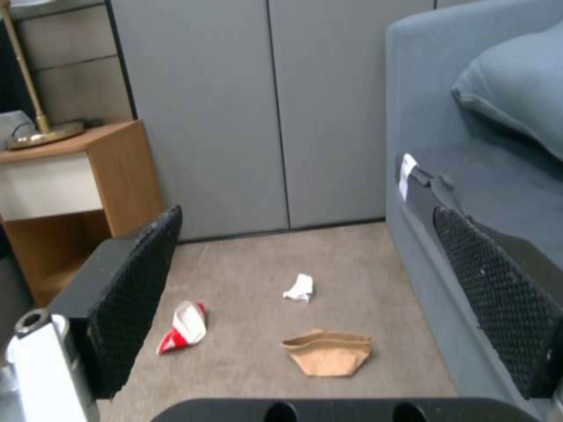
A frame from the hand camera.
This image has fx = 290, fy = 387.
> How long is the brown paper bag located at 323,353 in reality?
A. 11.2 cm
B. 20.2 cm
B
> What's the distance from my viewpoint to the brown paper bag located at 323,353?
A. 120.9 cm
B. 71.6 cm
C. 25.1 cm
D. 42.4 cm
B
